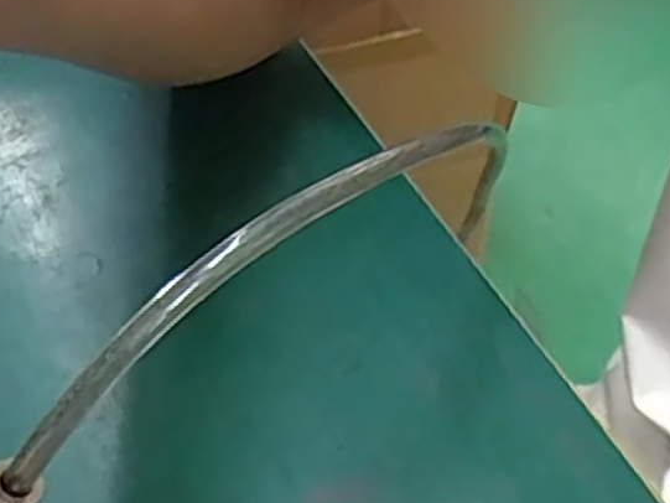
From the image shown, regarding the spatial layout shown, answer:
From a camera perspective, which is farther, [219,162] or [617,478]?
[219,162]

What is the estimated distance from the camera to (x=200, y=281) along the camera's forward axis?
17.4 centimetres

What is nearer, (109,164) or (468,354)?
(468,354)

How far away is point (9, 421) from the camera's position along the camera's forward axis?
0.947 ft

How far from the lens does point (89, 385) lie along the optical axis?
0.171 metres

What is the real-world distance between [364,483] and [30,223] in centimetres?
15.8

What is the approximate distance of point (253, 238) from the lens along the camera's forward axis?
17.8 cm

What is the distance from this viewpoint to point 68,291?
319 mm

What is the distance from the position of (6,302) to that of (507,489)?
174 millimetres

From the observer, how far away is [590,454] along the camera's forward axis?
27.7 cm

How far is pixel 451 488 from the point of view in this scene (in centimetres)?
27.1

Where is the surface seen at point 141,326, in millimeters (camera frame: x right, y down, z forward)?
(-36, 14, 171)

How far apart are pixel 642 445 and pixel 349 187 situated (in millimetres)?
318

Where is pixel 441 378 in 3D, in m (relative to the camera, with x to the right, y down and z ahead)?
(0.033, 0.040, 0.298)

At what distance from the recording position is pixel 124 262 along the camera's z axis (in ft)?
1.080

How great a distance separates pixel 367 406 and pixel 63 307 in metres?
0.108

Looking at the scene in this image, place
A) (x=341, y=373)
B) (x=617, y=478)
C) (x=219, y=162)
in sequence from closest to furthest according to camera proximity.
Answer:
(x=617, y=478) → (x=341, y=373) → (x=219, y=162)

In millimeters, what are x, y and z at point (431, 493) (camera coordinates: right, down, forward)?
(27, 69, 270)

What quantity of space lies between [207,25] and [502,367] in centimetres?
14.2

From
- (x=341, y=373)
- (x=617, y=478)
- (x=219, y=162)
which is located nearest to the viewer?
(x=617, y=478)

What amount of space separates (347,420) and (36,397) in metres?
0.100

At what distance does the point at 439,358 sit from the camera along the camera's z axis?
0.303 meters

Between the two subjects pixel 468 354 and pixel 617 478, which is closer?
pixel 617 478
